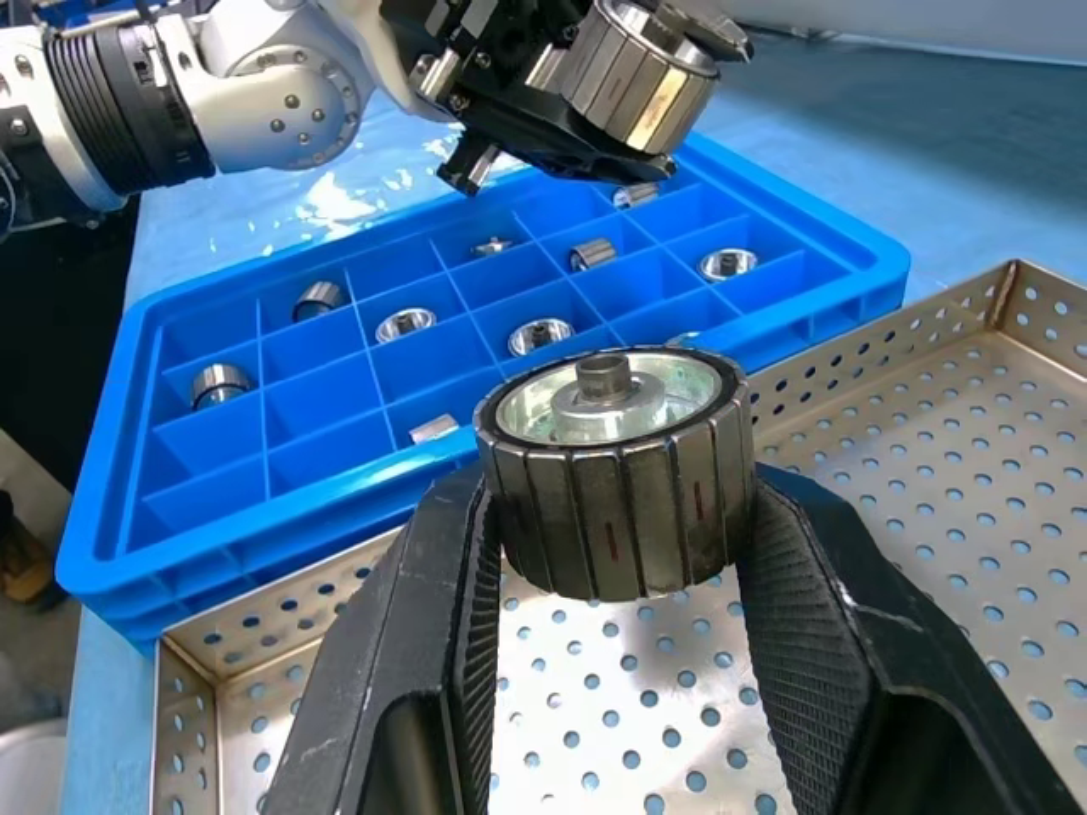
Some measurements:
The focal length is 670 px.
The roller less wide than 8 cm? Yes.
Tell me the distance from the viewpoint to the roller. (Unit: cm) Roughly is fine. Leave out the unit. 8
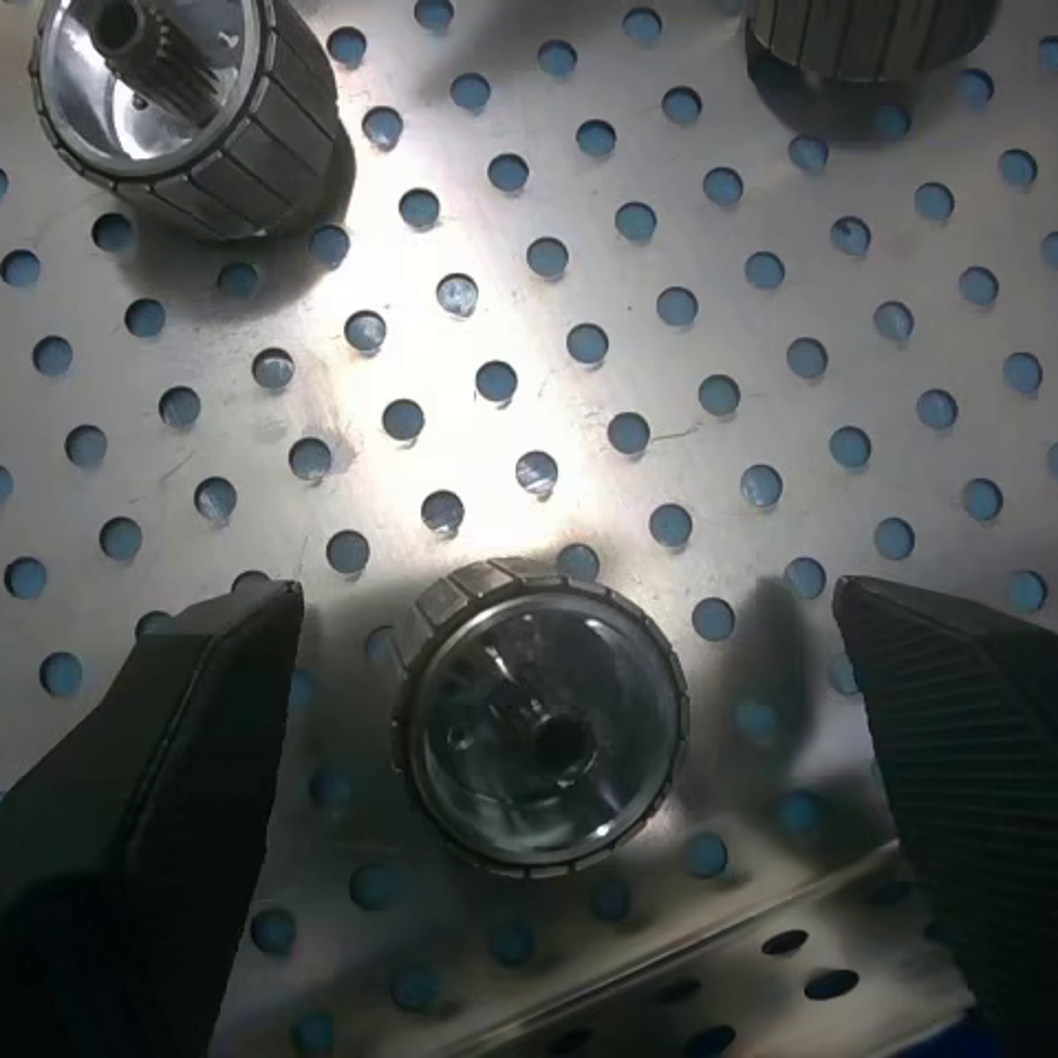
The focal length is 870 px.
Tell me the distance from the viewpoint to the roller. (Unit: cm) Roughly is fine. Leave out the unit. 9
